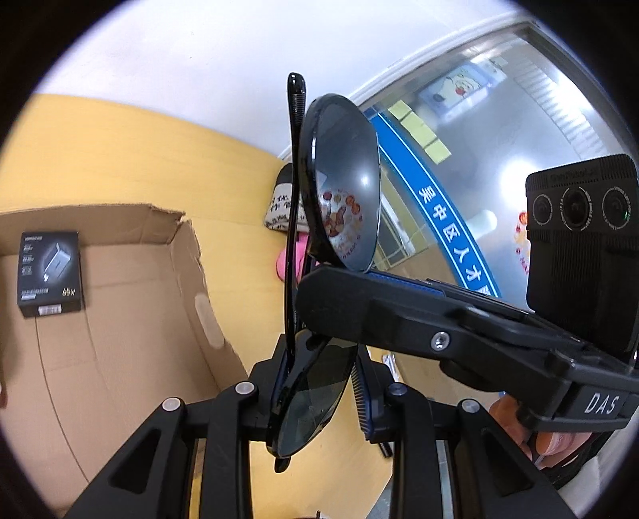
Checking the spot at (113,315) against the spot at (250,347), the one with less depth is the spot at (113,315).
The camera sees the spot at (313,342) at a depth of 0.082 m.
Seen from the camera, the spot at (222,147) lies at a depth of 0.632 m.
